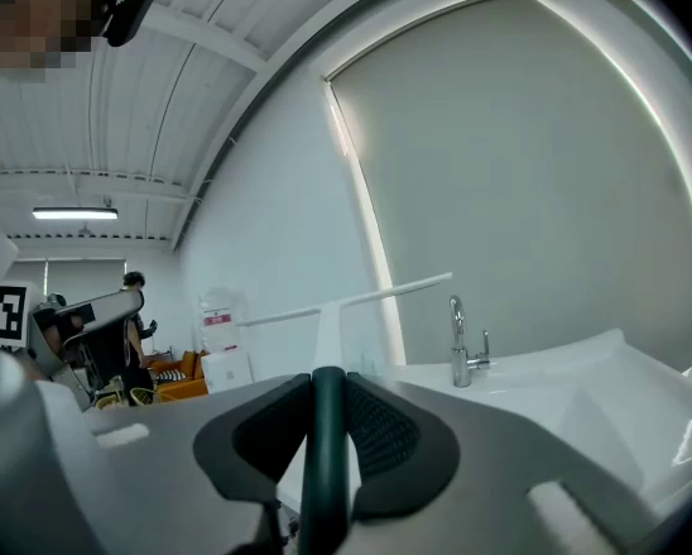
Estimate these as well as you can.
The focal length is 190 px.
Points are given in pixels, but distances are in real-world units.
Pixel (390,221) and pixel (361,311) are 16 inches apart.
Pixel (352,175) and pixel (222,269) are 54 inches apart.
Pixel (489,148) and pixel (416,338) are 31 inches apart.
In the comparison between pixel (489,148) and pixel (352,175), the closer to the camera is pixel (489,148).
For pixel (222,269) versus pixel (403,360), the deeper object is pixel (222,269).
